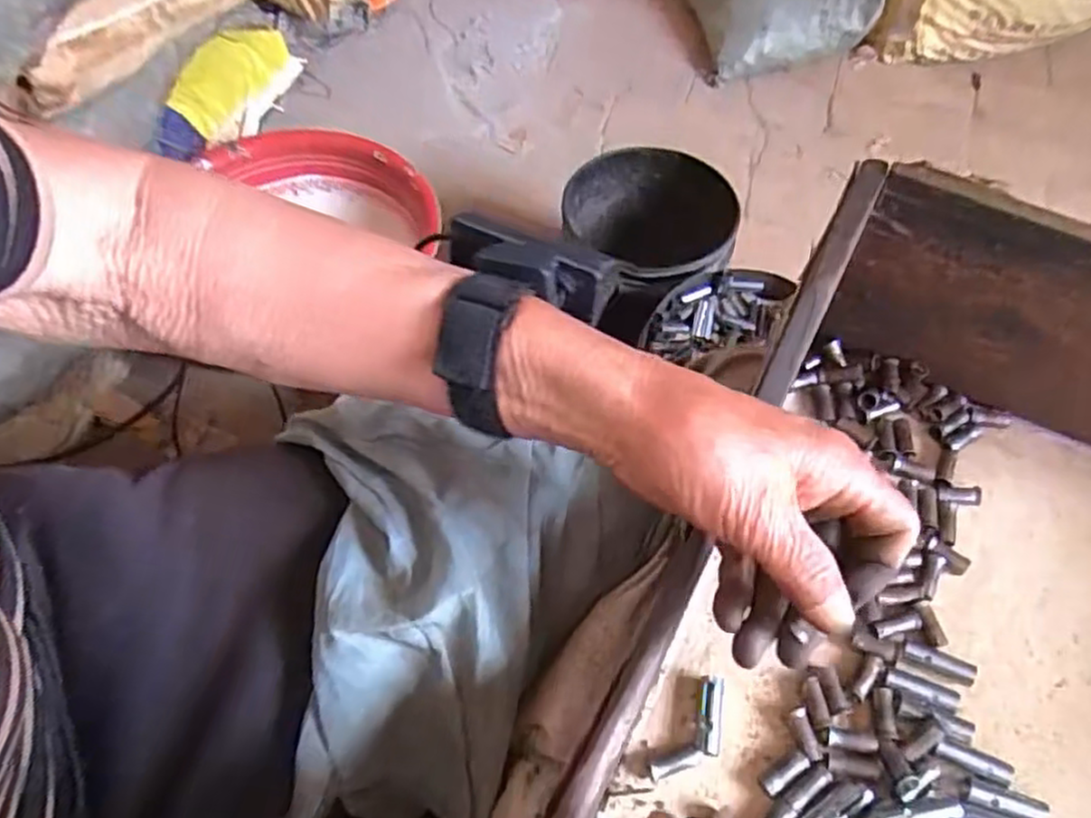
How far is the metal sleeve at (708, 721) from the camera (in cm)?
35.4
